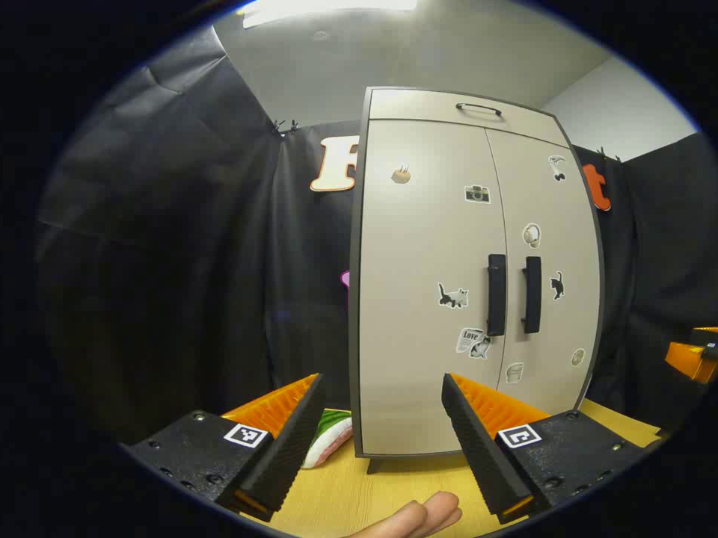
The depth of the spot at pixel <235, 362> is 24.3 inches.
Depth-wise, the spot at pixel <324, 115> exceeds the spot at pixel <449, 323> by 22.2 inches.
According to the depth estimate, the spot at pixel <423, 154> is 14.9 inches from the camera.
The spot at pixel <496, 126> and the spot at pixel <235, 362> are 39.0 inches apart.
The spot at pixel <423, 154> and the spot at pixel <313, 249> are 20.8 inches apart.
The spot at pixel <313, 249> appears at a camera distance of 31.6 inches.
